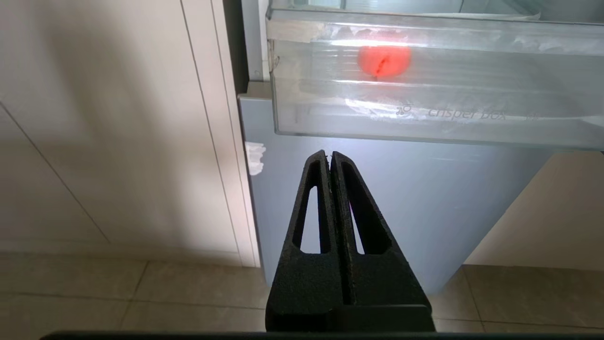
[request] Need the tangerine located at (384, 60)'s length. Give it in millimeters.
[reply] 58
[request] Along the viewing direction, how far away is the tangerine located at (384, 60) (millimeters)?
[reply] 317
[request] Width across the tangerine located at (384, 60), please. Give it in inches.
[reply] 1.3
